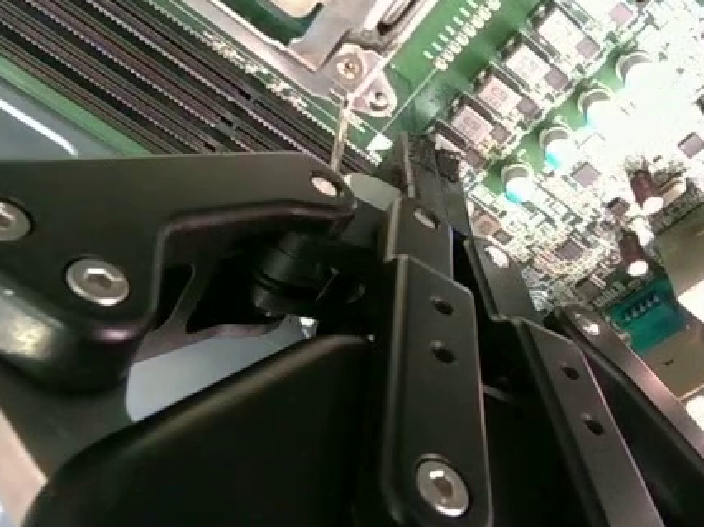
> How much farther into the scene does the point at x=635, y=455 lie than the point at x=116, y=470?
1.8 inches
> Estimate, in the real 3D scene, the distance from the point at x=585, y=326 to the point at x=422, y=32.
3.4 inches
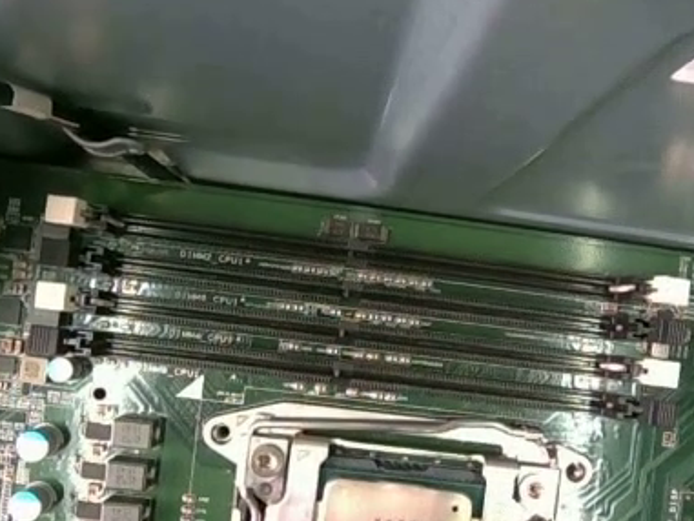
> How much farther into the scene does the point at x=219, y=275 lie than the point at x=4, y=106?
1.8 inches
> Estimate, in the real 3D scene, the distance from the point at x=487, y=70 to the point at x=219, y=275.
4.3 inches
